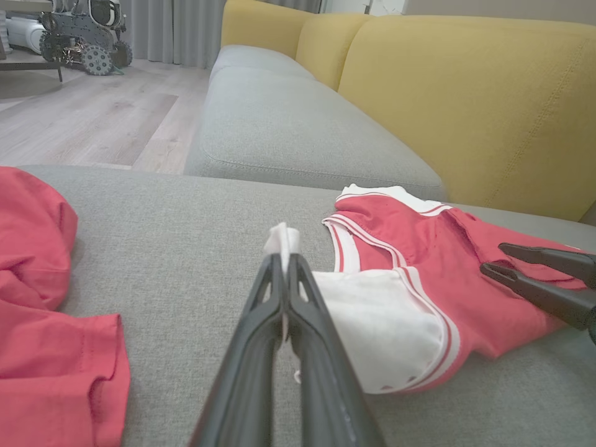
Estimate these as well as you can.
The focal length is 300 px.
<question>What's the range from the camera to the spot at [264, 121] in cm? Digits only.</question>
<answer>69.3</answer>
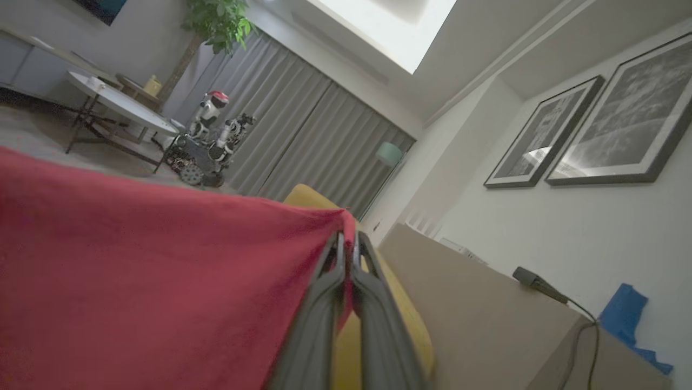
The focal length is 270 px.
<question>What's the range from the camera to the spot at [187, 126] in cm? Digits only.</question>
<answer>351.1</answer>
